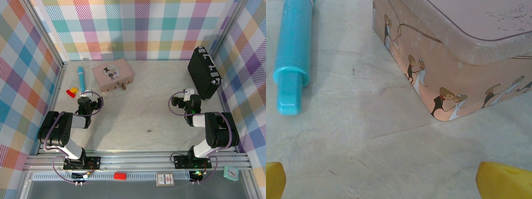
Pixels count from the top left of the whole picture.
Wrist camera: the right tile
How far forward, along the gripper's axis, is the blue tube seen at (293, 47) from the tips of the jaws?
~0.119 m.
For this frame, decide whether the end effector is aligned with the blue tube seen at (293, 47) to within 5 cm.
No.
